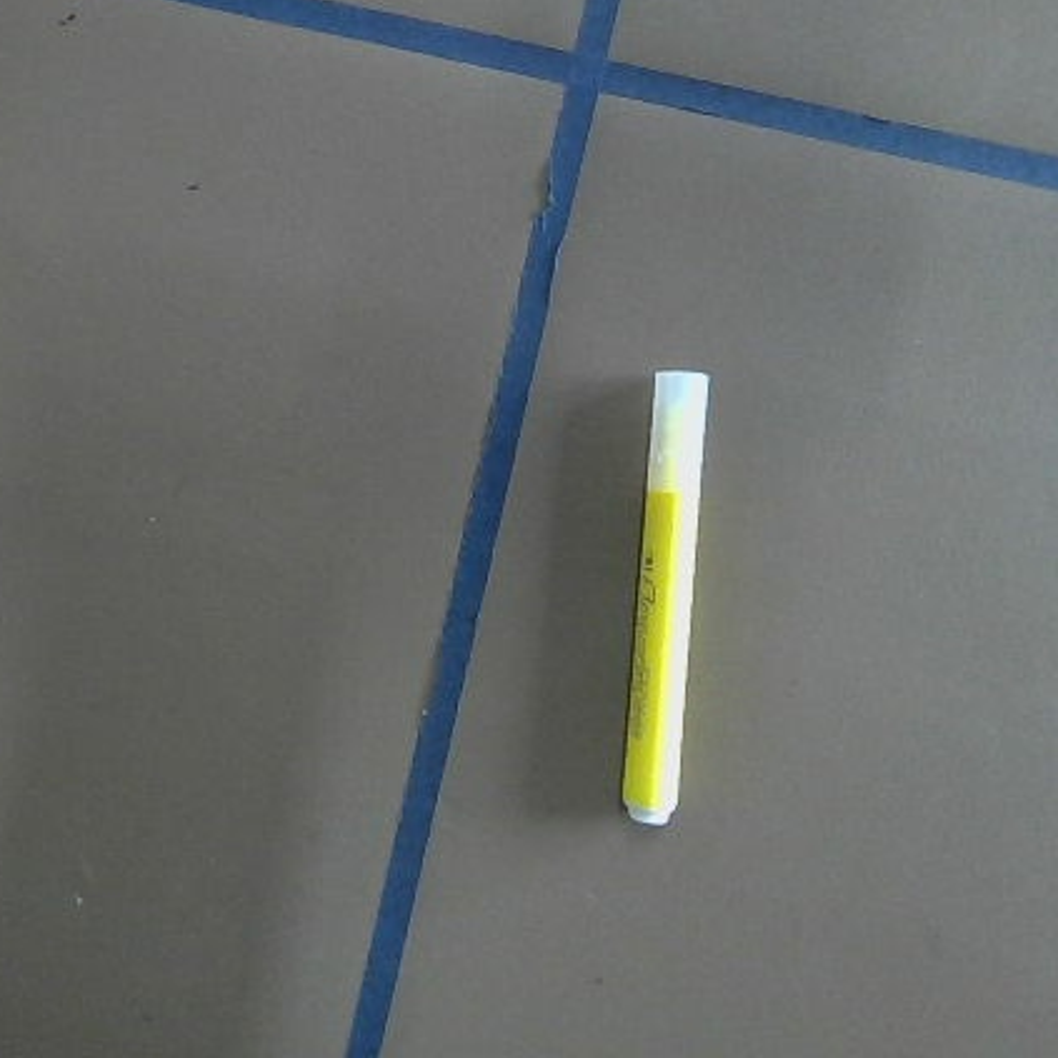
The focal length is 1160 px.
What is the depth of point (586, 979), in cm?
35.1
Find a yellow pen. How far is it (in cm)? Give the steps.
Pixel: (661, 596)
Endpoints: (648, 823), (681, 372)
Apparent span = sqrt((681 - 648)**2 + (823 - 372)**2) = 452 px
Real span ~ 13.4 cm
Distance from the camera = focal length * real span / apparent span = 1160 * 13.4 / 452 = 34.4 cm
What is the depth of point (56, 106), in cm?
35.9
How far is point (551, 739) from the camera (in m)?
0.353
